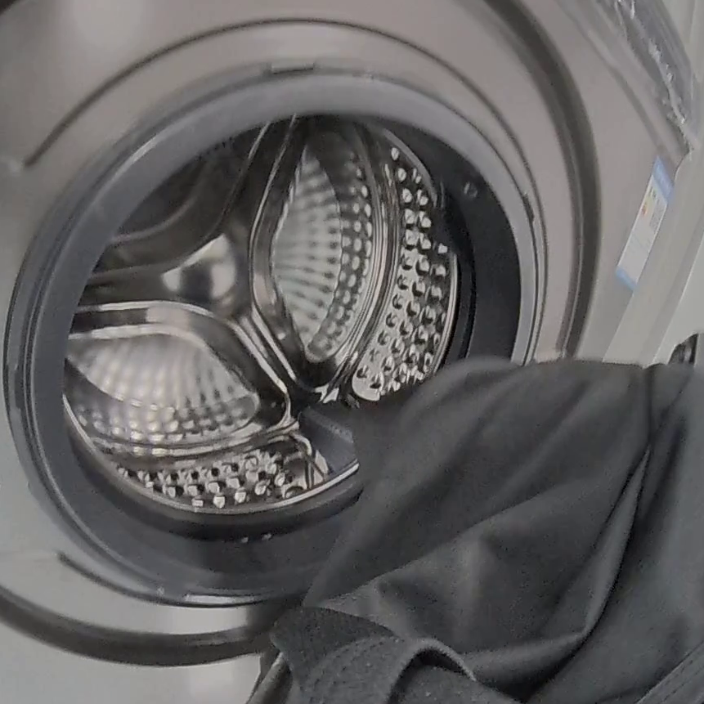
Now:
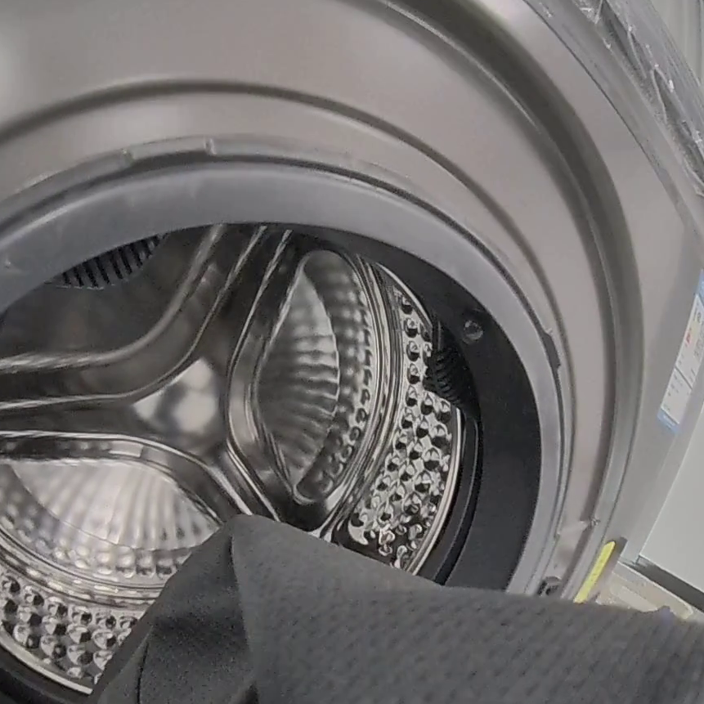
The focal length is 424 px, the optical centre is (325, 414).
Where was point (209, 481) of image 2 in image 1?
[236, 342]
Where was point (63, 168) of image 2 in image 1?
[208, 75]
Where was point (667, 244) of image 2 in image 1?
[626, 132]
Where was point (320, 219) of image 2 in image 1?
[368, 111]
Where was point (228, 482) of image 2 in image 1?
[252, 343]
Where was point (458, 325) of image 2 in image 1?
[458, 188]
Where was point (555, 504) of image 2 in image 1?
[532, 331]
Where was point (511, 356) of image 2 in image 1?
[498, 211]
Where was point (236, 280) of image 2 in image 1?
[251, 164]
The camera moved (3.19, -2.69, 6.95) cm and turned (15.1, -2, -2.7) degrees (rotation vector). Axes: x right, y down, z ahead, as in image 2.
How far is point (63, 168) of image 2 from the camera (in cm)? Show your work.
In image 1: (208, 75)
Lens distortion: too large to triangulate
Depth ≈ 8.5 cm
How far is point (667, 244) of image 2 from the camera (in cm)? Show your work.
In image 1: (626, 132)
Lens distortion: too large to triangulate
Depth ≈ 19.8 cm
